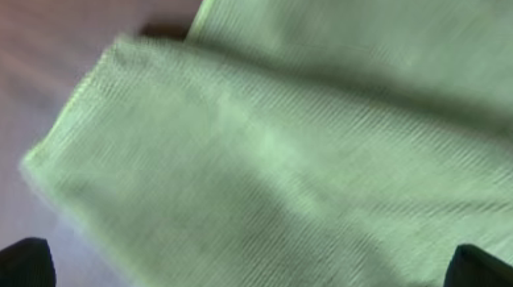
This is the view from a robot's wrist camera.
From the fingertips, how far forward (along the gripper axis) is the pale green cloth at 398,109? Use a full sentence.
In the pointing direction, the distance still to close between the jaws and the pale green cloth at 398,109 is 94 mm.
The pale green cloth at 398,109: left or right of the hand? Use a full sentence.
The pale green cloth at 398,109 is positioned to the gripper's right.
